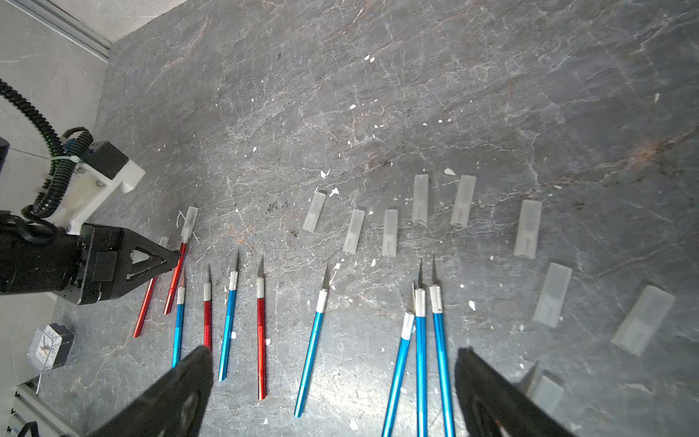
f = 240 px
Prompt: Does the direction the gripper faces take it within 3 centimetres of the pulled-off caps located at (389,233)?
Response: No

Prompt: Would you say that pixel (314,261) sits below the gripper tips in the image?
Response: No

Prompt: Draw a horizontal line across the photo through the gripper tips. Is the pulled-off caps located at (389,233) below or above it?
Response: Above

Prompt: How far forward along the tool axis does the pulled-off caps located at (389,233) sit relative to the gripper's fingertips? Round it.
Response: About 13 centimetres

